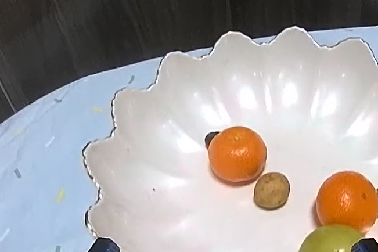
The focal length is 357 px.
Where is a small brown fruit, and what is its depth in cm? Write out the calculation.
Position in the image: (272, 191)
Edge pixels: (269, 210), (273, 172)
Apparent size = √((273 − 269)² + (210 − 172)²) = 38 px
Real size ≈ 2.9 cm
Distance = focal length × real size / apparent size = 357 × 2.9 / 38 = 27.2 cm
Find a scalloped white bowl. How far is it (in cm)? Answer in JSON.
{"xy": [286, 96], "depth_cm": 33.6}
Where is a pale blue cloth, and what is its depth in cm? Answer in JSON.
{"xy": [18, 171], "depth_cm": 31.3}
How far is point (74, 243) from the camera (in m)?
0.259
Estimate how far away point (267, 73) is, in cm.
33.5
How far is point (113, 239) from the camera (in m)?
0.203
